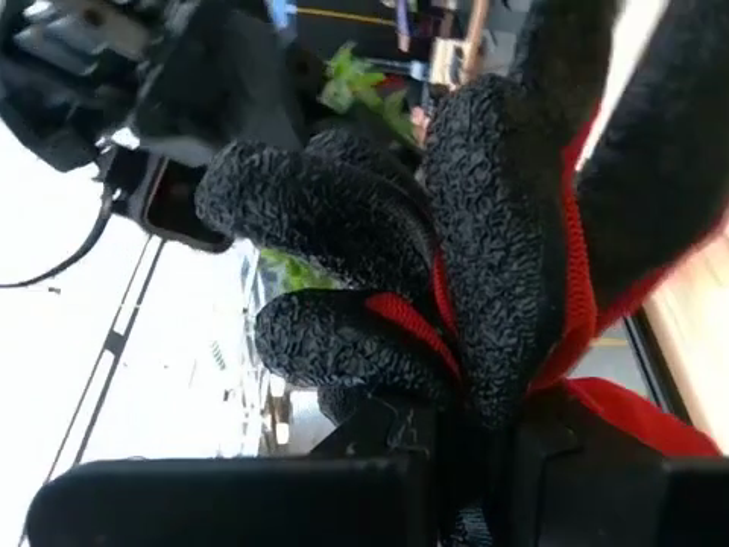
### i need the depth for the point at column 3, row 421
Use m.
approx. 2.62 metres

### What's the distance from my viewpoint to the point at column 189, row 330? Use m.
approx. 3.43 metres

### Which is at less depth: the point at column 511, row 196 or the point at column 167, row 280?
the point at column 511, row 196

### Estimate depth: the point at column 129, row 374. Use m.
approx. 3.14 metres

